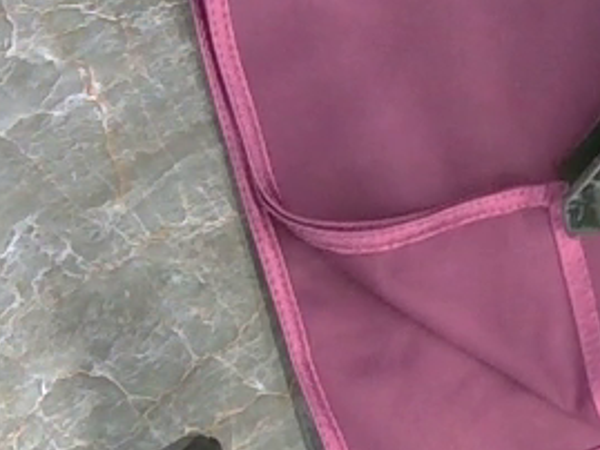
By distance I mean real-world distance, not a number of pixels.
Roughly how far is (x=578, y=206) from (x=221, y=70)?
0.123m

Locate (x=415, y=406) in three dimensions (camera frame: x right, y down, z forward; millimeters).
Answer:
(40, 62, 328)

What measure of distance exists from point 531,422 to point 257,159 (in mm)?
132

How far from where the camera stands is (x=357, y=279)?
13.02 inches

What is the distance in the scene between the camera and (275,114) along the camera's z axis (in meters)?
0.333

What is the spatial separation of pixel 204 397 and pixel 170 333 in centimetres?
2.3

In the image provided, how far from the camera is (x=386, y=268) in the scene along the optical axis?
13.12 inches

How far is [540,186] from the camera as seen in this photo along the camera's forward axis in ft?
1.136

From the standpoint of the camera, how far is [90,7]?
328 mm

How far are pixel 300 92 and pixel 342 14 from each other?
32 mm

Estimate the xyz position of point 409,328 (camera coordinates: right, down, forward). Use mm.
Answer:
(38, 36, 332)

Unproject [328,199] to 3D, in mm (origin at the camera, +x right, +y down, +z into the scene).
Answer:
(11, -8, 333)

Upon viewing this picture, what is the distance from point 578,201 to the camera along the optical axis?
0.305m

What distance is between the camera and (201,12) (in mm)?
333

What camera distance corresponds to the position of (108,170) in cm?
32.2

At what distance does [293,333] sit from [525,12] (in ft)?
0.478

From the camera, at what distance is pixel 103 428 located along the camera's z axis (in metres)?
0.311
